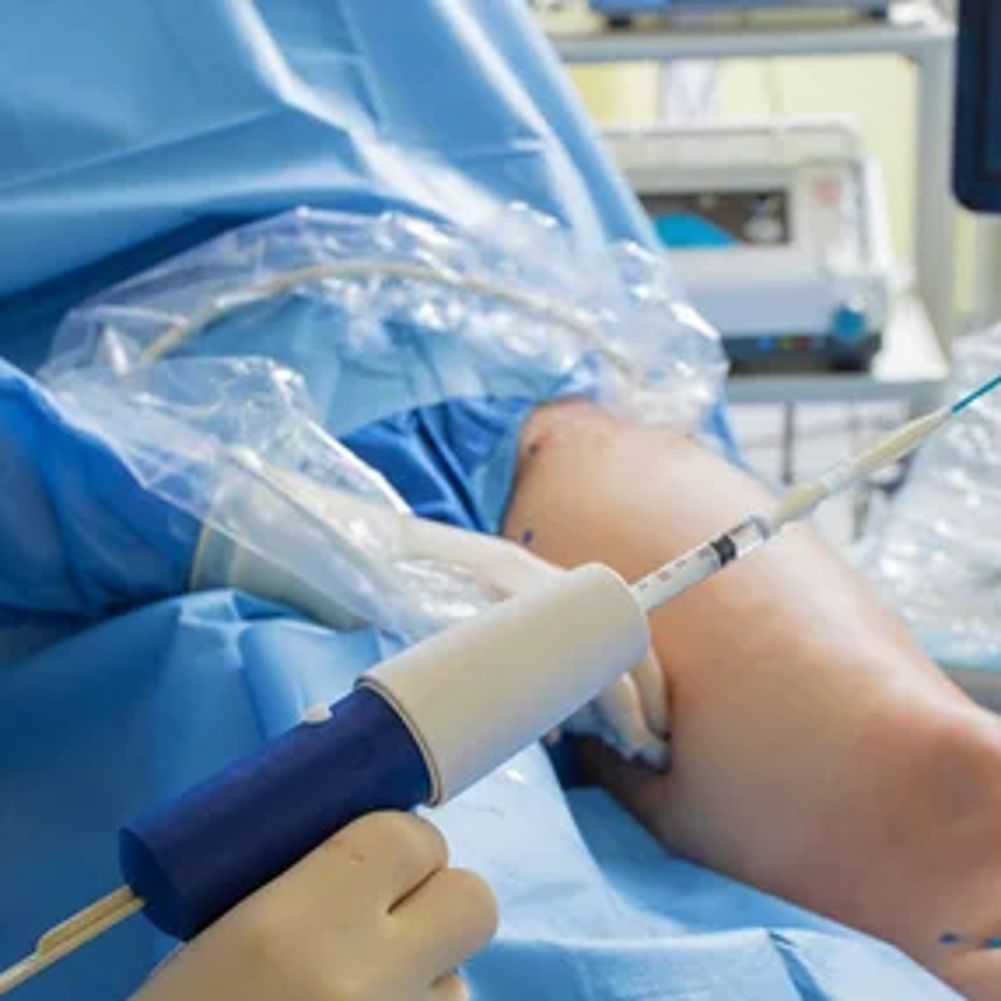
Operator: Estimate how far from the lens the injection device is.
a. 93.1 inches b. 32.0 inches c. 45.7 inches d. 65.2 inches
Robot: b
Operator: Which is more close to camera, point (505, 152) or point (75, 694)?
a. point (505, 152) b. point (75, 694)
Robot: b
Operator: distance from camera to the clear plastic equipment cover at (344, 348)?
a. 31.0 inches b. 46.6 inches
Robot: b
